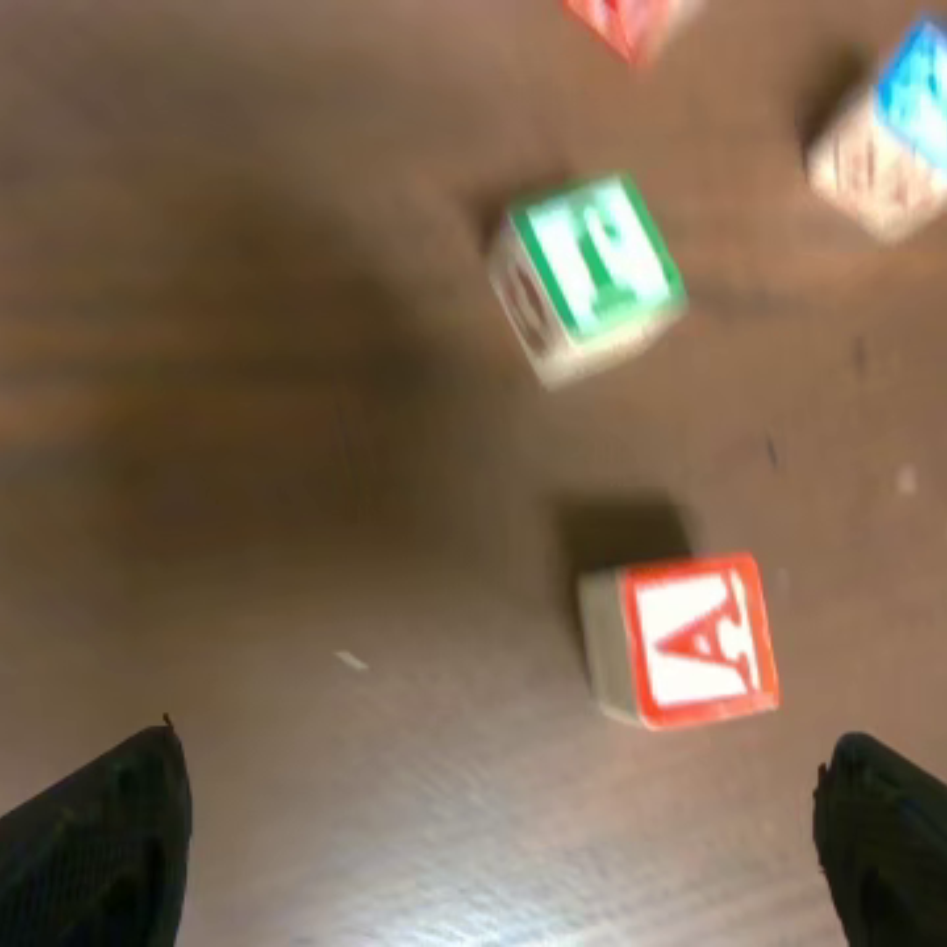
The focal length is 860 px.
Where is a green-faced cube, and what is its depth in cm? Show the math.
Pixel: (585, 272)
Opposite edges: (507, 314), (658, 239)
Apparent size = √((658 − 507)² + (314 − 239)²) = 169 px
Physical size ≈ 3.7 cm
Depth = focal length × physical size ÷ apparent size = 860 × 3.7 ÷ 169 = 18.8 cm
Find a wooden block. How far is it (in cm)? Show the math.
Pixel: (672, 614)
Opposite edges: (665, 564), (692, 725)
Apparent size = √((692 − 665)² + (725 − 564)²) = 163 px
Physical size ≈ 3.2 cm
Depth = focal length × physical size ÷ apparent size = 860 × 3.2 ÷ 163 = 16.9 cm
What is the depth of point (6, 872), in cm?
6.3
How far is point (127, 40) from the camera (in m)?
0.199
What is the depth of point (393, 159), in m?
0.206
